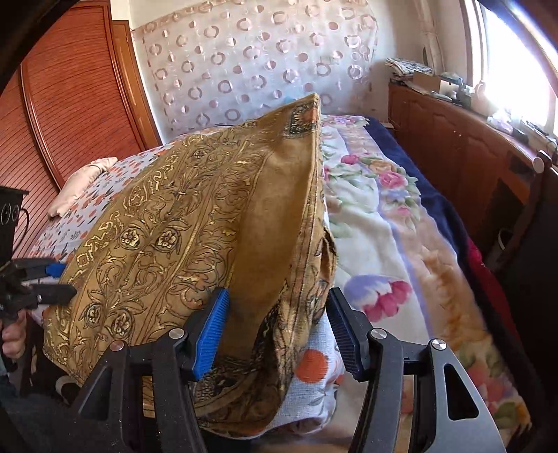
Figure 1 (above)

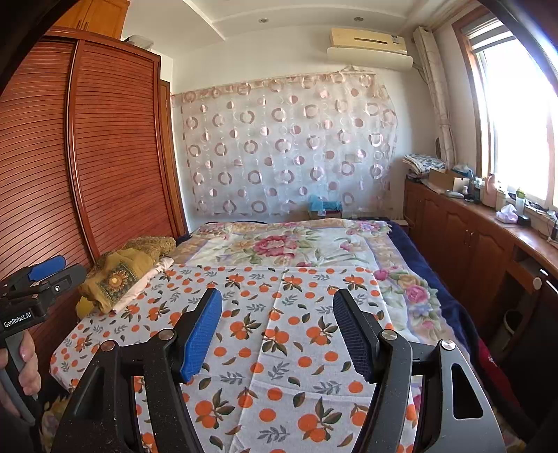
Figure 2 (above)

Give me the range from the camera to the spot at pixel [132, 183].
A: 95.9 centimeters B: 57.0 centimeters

A: 95.9 centimeters

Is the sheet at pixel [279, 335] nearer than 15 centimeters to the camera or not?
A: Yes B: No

B: No

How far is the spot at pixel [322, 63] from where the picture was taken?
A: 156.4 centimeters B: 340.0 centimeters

A: 156.4 centimeters

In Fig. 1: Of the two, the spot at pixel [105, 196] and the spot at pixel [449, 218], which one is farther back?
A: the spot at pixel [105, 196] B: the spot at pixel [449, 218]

B: the spot at pixel [449, 218]

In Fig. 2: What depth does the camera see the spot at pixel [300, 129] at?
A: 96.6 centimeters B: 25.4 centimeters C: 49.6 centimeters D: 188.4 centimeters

D: 188.4 centimeters

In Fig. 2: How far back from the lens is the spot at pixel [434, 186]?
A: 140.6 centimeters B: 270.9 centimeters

A: 140.6 centimeters

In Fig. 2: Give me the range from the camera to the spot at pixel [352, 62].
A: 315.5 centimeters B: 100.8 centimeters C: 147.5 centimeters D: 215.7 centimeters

C: 147.5 centimeters

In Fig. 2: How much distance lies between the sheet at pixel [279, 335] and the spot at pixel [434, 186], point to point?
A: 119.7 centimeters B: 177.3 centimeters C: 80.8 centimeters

B: 177.3 centimeters

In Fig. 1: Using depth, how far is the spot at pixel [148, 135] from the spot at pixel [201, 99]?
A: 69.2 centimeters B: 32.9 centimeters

A: 69.2 centimeters

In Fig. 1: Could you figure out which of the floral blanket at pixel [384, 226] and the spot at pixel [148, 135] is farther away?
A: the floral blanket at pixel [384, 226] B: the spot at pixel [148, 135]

B: the spot at pixel [148, 135]

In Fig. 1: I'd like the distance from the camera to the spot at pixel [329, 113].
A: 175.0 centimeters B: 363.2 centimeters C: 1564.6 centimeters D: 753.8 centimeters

A: 175.0 centimeters

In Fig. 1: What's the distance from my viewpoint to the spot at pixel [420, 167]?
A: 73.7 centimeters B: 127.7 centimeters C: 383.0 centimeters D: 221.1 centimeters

B: 127.7 centimeters

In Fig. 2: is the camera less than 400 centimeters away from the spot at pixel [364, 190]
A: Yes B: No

A: Yes

